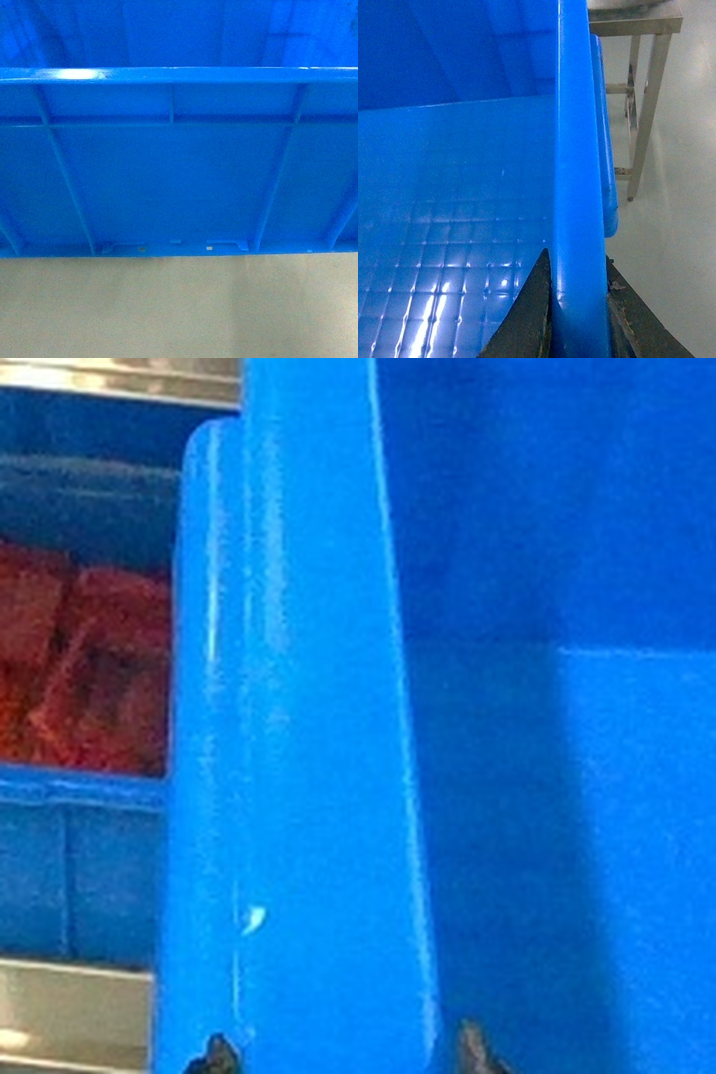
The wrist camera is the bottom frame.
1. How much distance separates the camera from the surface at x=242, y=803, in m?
0.113
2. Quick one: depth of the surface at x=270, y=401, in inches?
5.9
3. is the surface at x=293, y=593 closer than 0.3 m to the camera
yes
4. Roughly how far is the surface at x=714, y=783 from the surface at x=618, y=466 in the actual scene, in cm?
7.6
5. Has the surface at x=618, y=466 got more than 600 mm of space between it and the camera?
no
